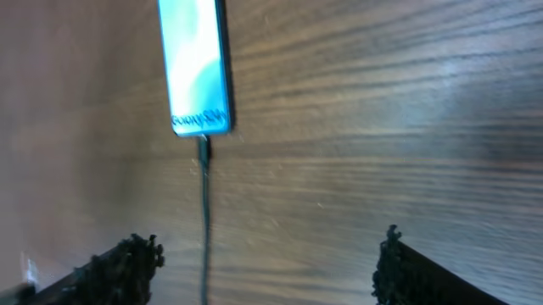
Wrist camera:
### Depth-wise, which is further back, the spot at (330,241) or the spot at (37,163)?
The spot at (37,163) is the more distant one.

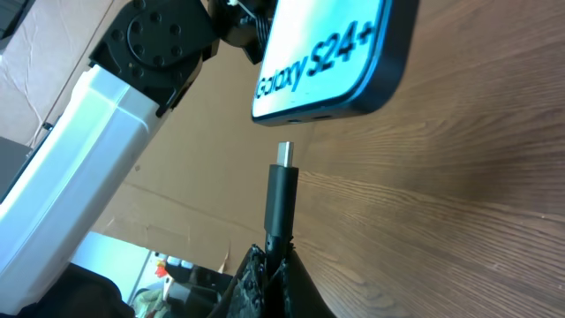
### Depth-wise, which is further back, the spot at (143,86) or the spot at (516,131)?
The spot at (516,131) is the more distant one.

